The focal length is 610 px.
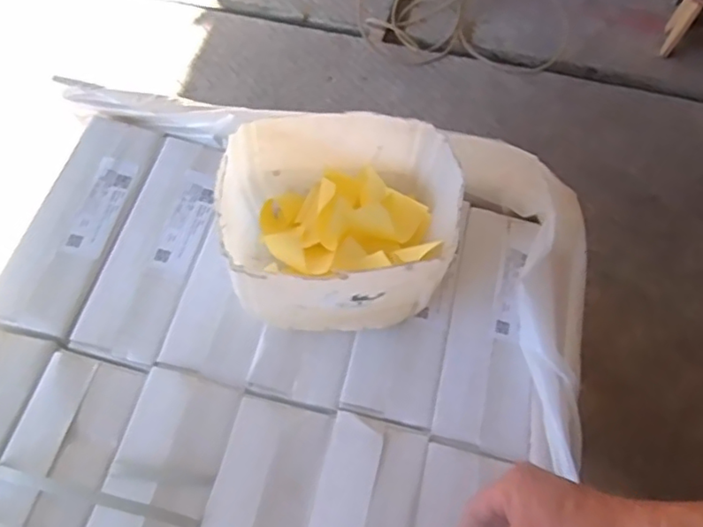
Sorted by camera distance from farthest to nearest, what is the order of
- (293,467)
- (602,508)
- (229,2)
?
(229,2)
(293,467)
(602,508)

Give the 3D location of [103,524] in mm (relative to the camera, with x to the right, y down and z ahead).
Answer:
(-239, 252, 587)

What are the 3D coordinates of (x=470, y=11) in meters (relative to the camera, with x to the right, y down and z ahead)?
(0.421, -0.887, 2.137)

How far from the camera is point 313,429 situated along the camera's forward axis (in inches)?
26.01

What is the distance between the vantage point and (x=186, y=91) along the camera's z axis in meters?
2.032

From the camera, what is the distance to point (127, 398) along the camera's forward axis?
68.2 cm

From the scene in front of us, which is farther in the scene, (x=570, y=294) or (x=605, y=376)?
(x=605, y=376)

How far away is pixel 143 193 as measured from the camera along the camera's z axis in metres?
0.819

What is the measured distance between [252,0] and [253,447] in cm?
201.5

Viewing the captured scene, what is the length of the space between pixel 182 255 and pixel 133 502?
292 mm

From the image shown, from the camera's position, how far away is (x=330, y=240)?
712 mm

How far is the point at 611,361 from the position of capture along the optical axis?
1.515 metres

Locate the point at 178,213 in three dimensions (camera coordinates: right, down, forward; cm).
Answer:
(-22.4, -6.5, 78.6)

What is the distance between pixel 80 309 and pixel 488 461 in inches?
19.78

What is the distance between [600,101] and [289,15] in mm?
1116

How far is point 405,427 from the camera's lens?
672 mm

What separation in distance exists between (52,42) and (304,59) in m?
0.887

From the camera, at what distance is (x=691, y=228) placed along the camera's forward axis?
171.1 cm

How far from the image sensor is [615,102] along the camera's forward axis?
78.06 inches

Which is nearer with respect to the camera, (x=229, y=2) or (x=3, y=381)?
(x=3, y=381)

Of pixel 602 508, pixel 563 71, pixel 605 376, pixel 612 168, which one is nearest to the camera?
pixel 602 508

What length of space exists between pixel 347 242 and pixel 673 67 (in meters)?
1.921
